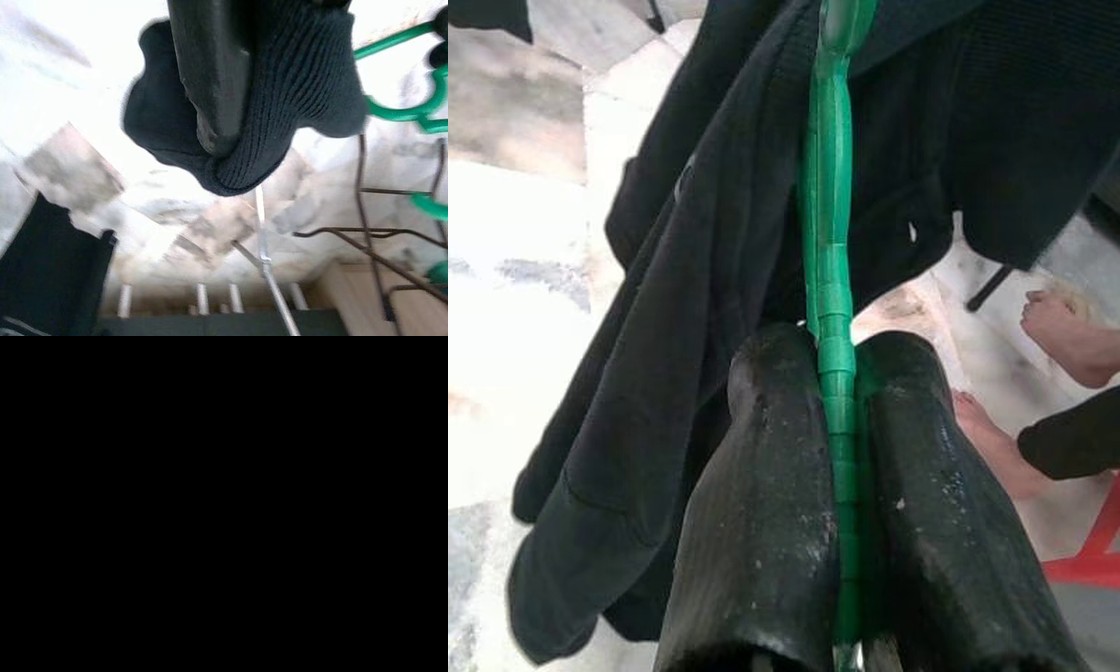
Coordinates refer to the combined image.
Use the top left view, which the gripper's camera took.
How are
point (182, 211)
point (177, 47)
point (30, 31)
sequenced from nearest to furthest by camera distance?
point (177, 47), point (30, 31), point (182, 211)

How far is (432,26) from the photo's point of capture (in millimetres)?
165

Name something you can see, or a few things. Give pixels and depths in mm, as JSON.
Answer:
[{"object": "knit cloth", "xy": [301, 70], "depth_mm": 63}]

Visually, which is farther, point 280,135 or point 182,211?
point 182,211

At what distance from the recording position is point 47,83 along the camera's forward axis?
769mm

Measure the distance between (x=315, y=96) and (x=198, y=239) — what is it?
49.46 inches

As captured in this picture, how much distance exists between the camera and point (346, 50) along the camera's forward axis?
6.5 centimetres

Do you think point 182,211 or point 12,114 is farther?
point 182,211

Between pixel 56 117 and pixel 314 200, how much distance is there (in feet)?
3.35

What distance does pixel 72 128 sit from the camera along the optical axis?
2.810 feet

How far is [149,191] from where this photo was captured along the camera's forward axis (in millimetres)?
1047

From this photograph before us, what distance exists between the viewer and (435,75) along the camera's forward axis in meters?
0.16

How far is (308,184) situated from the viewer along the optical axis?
3.816 feet

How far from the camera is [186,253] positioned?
1.32 meters

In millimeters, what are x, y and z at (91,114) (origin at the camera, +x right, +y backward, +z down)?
(-399, -840, -174)

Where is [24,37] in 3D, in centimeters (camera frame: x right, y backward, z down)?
(-49.8, -69.6, -33.8)

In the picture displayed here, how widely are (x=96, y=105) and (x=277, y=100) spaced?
34.48 inches

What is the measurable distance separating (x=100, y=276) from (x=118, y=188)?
303mm
